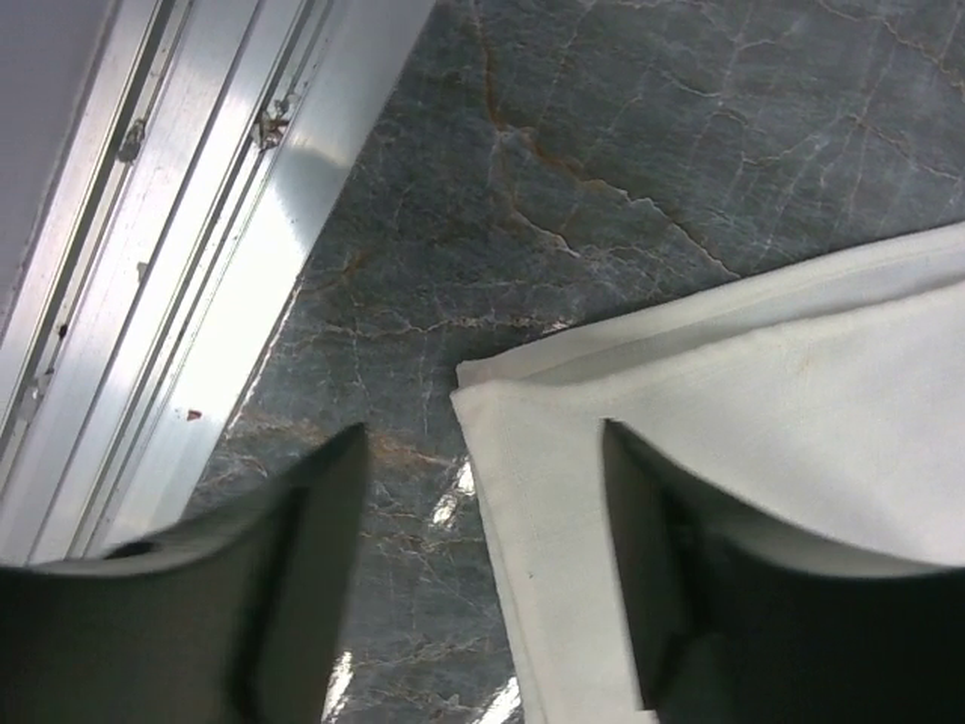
- left or right the cloth seen at (802, 385): right
- camera depth of the cloth seen at (802, 385): 20.5cm
